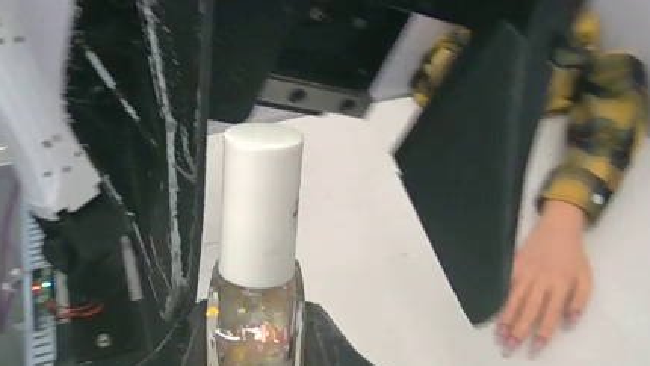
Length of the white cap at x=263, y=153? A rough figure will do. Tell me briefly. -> Around 3 cm, longest side.
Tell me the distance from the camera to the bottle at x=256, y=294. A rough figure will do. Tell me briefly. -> Close to 12 cm.
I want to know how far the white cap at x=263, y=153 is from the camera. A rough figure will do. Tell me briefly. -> 11 cm.
